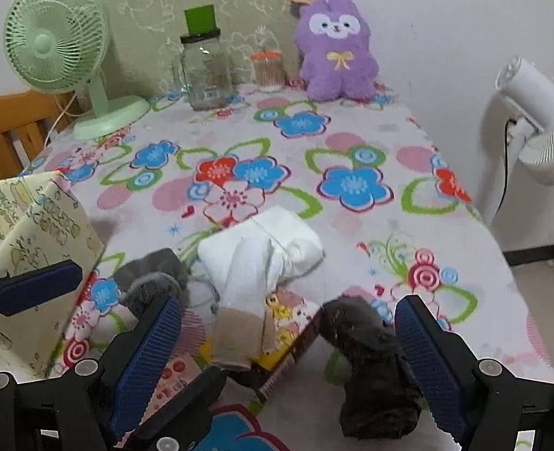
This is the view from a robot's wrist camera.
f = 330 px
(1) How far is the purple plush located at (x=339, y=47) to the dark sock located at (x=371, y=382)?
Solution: approximately 51.1cm
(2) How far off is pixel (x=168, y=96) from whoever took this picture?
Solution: approximately 65.5cm
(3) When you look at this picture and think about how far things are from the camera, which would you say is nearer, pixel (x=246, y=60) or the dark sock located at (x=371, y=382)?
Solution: the dark sock located at (x=371, y=382)
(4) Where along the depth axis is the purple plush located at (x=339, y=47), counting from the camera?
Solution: approximately 49.5cm
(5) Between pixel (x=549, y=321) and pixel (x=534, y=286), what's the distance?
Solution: approximately 16.6cm
